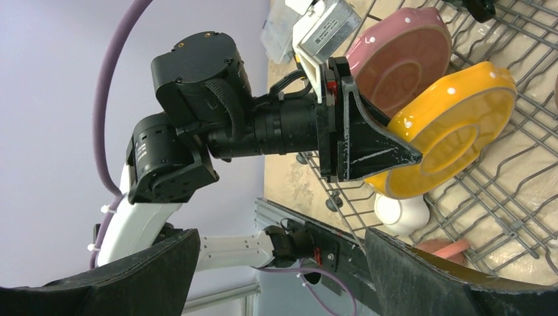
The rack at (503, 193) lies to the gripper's right.
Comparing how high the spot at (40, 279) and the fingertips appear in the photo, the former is lower.
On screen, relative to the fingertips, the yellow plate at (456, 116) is higher.
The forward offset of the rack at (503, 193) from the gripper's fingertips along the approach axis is 15.9 cm.
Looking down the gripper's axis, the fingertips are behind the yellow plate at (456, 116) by 14.7 cm.
